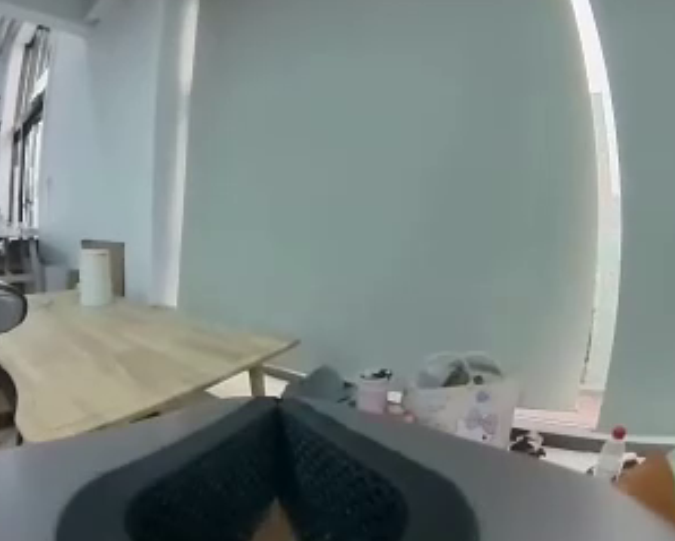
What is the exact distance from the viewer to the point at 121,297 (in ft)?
4.833

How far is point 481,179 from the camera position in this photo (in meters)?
1.014

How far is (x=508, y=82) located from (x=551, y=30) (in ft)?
0.707

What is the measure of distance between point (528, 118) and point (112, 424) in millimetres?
1273

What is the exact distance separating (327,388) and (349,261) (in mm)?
460

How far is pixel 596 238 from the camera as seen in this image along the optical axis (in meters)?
0.885

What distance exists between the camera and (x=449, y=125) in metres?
1.028

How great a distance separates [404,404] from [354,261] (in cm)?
51.0

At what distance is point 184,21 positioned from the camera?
1.502 meters

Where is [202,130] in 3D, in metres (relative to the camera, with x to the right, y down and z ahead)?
(-0.676, -0.715, 1.567)

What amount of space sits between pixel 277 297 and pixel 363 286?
1.326 ft

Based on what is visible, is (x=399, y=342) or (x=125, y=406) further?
(x=399, y=342)

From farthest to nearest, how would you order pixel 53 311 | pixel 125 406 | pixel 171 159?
pixel 171 159 > pixel 53 311 > pixel 125 406

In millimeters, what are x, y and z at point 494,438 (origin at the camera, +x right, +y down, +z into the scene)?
(471, 495, 960)

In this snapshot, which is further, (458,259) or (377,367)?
(377,367)

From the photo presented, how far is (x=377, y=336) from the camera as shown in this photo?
124.2 cm

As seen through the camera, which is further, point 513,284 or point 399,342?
point 399,342

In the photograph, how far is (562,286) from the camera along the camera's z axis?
0.949 metres

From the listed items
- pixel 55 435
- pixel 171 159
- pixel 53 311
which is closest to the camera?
pixel 55 435

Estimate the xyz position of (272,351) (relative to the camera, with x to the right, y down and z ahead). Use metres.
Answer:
(-0.178, 0.233, 0.953)

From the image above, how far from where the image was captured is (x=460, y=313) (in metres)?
1.096

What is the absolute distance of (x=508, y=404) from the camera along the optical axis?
101.8cm

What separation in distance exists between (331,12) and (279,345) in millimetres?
1261
